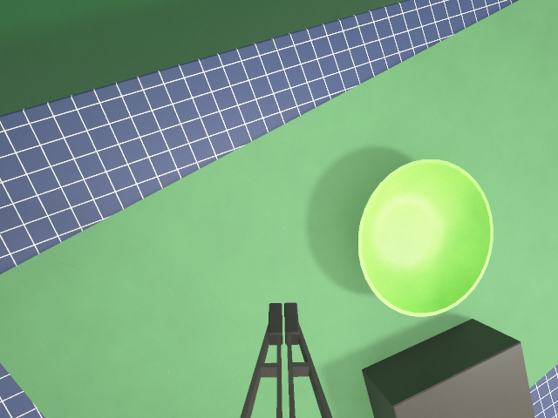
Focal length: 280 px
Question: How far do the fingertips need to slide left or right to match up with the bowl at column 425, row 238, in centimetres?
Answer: 13.3 centimetres right

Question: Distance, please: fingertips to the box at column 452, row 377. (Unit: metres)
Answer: 0.185 metres

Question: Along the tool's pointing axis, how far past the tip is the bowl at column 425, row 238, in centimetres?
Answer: 12.3 centimetres

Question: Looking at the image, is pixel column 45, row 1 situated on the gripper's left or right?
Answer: Left

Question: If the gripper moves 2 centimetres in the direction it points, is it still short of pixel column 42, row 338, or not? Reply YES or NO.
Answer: YES

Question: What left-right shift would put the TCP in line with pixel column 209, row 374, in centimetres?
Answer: 5.6 centimetres left

